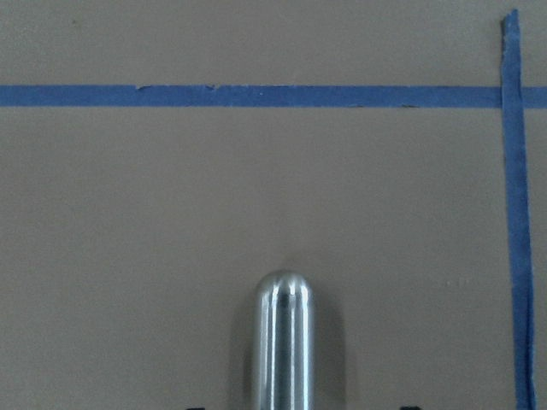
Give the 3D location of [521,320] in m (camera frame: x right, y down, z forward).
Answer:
(0.107, 0.049, 0.171)

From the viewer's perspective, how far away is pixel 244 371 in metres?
0.167

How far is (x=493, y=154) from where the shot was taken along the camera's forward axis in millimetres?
176

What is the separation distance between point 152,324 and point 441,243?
12.9 cm

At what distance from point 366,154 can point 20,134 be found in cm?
15.2

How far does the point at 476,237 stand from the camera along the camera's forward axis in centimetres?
17.4

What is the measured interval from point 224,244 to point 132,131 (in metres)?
0.064

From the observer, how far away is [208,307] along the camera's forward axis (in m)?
0.169

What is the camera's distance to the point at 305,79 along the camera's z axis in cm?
17.7

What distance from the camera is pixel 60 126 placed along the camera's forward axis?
0.570 feet

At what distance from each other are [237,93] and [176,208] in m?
0.057

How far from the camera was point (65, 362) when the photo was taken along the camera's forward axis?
0.548 feet

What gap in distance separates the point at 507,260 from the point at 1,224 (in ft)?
0.721

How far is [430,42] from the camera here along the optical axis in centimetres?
17.9

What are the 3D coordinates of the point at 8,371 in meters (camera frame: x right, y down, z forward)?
(-0.112, 0.069, 0.166)

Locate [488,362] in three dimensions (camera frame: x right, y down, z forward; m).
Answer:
(0.092, 0.067, 0.170)

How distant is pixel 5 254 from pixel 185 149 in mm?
89

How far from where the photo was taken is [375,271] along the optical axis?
0.171 meters
